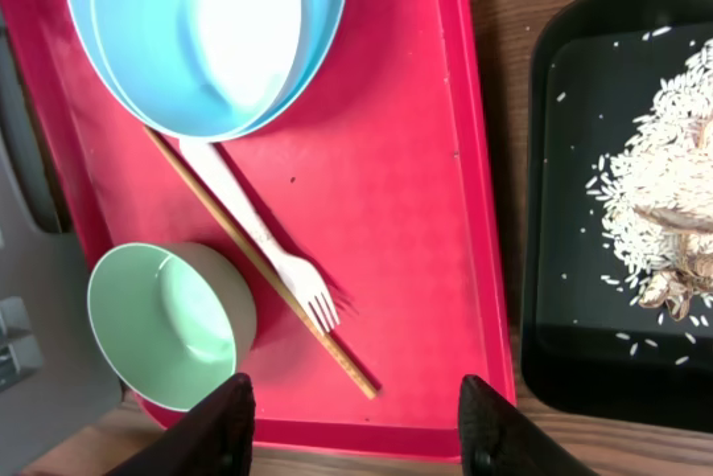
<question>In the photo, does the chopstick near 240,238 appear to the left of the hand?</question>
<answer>Yes.</answer>
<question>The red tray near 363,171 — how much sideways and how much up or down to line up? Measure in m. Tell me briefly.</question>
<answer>0.004m to the right and 0.002m up, roughly.</answer>
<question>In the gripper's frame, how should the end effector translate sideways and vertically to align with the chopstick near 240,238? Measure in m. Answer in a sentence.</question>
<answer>You'd move 0.078m to the left and 0.049m down.</answer>
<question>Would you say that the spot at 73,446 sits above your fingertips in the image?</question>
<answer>No.</answer>
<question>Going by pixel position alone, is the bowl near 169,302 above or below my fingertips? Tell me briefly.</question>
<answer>The bowl near 169,302 appears above the fingertips in the camera image.</answer>
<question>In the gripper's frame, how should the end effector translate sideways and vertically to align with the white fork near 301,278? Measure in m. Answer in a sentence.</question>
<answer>You'd move 0.036m to the left and 0.068m down.</answer>
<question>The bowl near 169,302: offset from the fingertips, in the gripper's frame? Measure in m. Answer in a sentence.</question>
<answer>It's 0.143m to the left, 0.110m down and 0.204m forward in the gripper's frame.</answer>
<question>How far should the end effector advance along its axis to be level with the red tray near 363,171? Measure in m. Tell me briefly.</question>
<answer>The red tray near 363,171: 0.172m.</answer>
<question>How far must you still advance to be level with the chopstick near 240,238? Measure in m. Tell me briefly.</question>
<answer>Approximately 0.188m.</answer>
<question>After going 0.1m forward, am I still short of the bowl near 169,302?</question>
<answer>Yes.</answer>
